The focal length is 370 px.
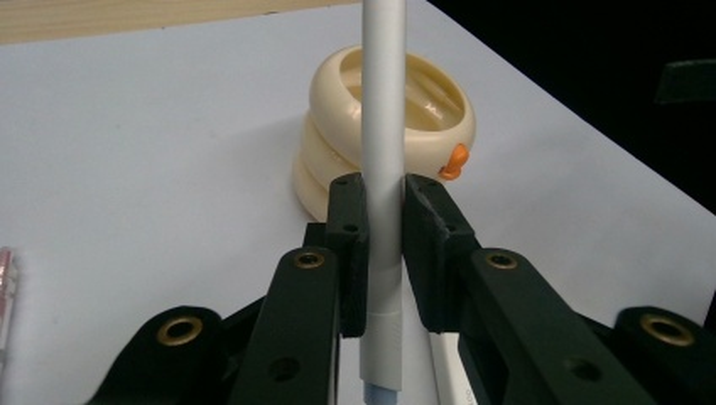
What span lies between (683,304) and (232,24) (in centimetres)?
49.8

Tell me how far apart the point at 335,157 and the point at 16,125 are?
21.2cm

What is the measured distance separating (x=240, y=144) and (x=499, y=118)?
0.29m

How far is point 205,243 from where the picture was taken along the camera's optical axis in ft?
0.74

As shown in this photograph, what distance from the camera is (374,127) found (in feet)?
0.30

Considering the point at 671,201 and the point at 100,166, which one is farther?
the point at 671,201

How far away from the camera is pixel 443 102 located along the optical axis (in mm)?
245

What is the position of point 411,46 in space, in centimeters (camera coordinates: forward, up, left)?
(45.8, 19.6, -6.6)

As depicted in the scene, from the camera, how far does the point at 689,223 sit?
1.314 ft

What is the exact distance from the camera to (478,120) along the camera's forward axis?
400mm

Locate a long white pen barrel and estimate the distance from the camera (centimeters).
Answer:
[384, 169], 9.3 centimeters

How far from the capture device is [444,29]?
0.52 meters

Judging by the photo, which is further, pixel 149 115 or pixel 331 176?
pixel 149 115

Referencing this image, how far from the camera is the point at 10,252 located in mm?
189

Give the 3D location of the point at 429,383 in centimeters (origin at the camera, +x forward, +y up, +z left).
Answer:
(21.4, -10.6, -4.2)

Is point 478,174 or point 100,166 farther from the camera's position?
point 478,174

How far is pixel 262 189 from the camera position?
0.26 metres

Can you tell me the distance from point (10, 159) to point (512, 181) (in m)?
0.38
